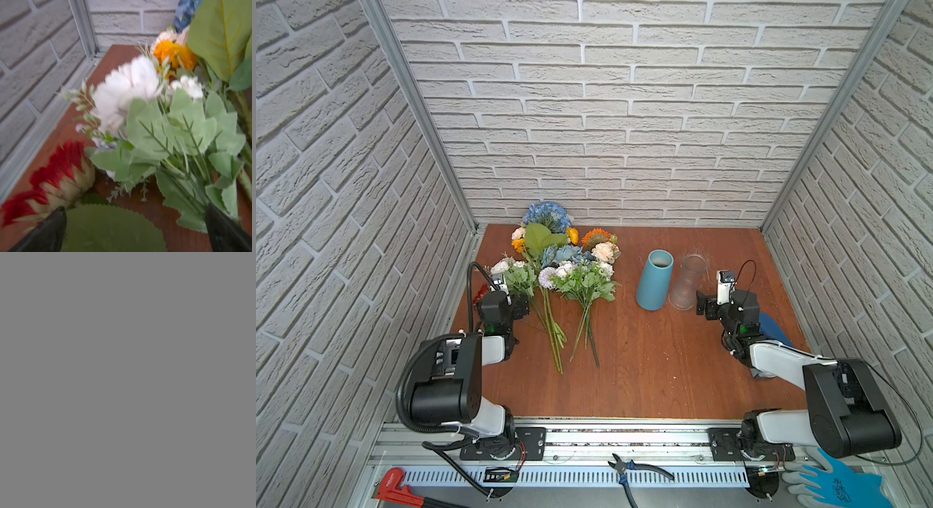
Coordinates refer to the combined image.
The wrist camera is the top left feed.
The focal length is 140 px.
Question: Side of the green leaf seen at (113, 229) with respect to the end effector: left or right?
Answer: left

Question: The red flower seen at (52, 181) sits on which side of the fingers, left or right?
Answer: left

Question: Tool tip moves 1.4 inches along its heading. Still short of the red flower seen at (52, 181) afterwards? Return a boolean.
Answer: false

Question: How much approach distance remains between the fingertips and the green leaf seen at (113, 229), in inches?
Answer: around 0.3 inches

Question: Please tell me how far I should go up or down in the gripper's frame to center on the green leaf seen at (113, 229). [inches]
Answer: down by 1.2 inches

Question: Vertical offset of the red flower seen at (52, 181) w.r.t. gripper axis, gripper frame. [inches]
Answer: up by 0.1 inches

